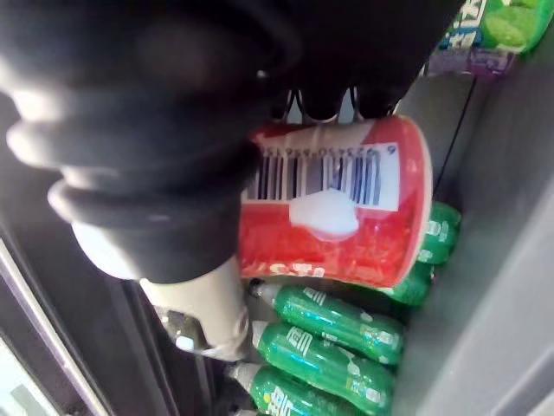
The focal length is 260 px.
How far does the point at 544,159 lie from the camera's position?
12.2cm

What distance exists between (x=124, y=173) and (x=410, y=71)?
0.086m

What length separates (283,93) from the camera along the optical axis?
9.9 centimetres

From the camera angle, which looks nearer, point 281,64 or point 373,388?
point 281,64

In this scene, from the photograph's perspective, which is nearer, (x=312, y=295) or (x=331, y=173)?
(x=331, y=173)

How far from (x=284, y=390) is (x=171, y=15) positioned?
0.435 m

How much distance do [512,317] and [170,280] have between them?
16.1cm

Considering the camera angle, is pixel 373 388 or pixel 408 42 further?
pixel 373 388

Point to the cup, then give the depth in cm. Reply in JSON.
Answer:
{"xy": [338, 208], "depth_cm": 8.7}

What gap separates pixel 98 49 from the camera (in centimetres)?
3.7

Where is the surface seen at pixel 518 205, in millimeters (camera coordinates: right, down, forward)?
(131, -7, 137)

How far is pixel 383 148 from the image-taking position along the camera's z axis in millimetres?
87

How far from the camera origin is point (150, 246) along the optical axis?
0.062 metres

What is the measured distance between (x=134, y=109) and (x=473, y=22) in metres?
0.231

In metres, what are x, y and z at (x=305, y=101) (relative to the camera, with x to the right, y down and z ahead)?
(0.013, -0.043, 0.097)

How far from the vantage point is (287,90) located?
0.321ft

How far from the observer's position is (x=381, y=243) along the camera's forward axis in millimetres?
85

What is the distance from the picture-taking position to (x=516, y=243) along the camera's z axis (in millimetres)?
127
